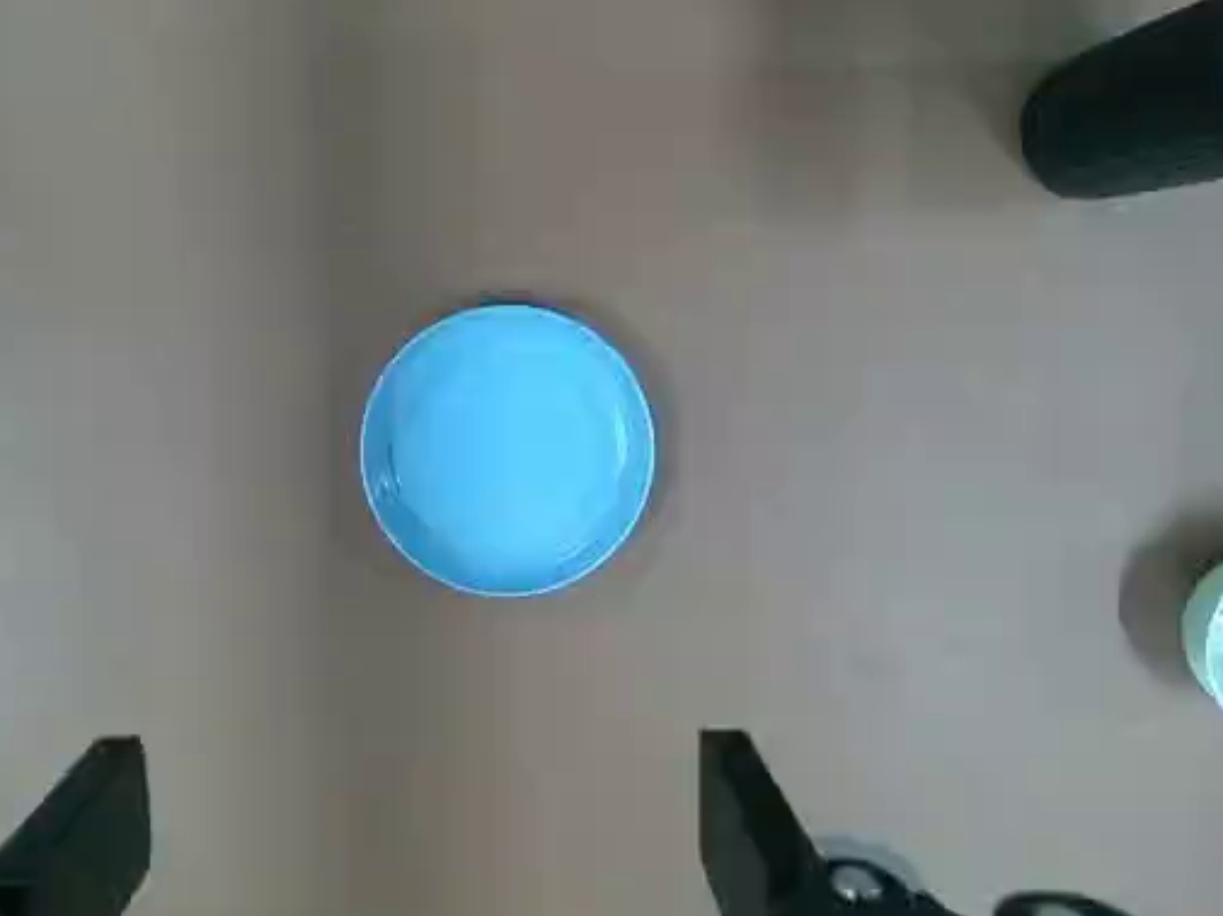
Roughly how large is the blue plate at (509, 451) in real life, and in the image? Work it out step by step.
Actual size: about 19.7 cm
Edges: (362, 450), (652, 450)
Size in pixels = 652 - 362 = 290 px
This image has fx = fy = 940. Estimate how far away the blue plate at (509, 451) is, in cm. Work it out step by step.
Depth = focal length * actual size / size in pixels = 940 * 19.7 / 290 = 63.9 cm
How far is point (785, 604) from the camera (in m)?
0.665
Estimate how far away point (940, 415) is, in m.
0.649
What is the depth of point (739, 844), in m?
0.113
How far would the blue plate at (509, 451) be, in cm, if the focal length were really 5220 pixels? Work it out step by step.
Depth = focal length * actual size / size in pixels = 5220 * 19.7 / 290 = 354.6 cm
